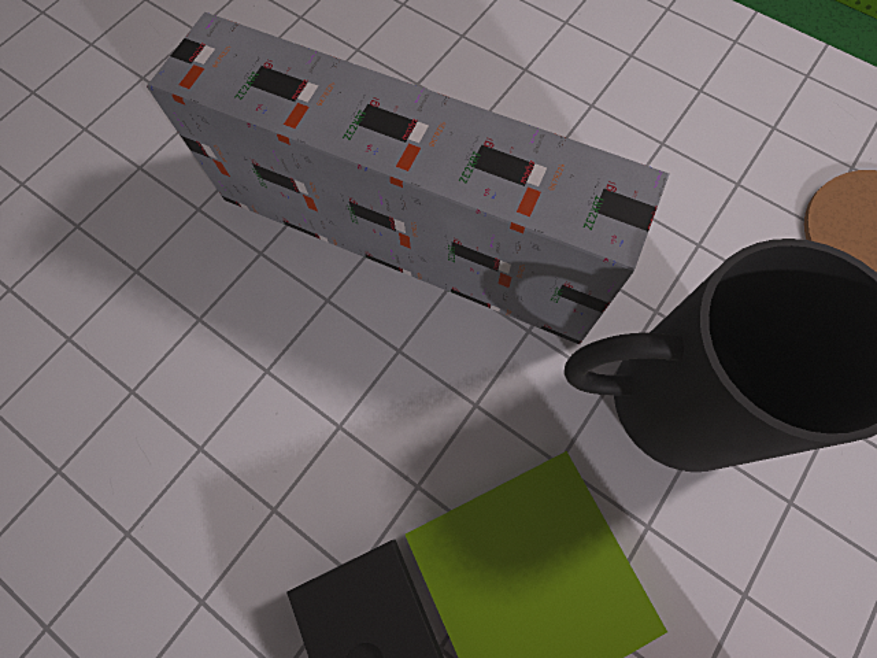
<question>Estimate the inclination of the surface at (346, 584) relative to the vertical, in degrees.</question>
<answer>90</answer>
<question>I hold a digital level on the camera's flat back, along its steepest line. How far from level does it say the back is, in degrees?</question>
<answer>20</answer>
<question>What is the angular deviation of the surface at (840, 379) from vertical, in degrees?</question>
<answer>0</answer>
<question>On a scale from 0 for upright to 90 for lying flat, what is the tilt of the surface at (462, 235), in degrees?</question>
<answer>0</answer>
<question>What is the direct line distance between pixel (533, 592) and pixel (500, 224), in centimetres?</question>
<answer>16.9</answer>
